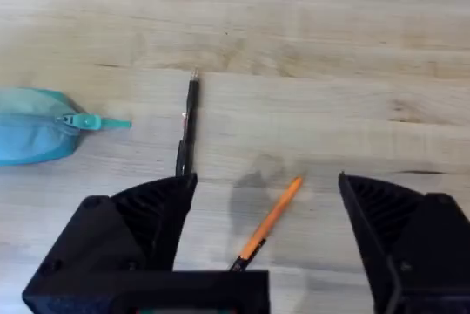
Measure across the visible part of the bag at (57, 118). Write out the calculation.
Actual span ≈ 7.8 cm
Edges: (57, 92), (57, 158)
Span in pixels = 158 − 92 = 66 px
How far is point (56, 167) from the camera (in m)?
0.39
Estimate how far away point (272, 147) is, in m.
0.38
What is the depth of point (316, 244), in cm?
37.0
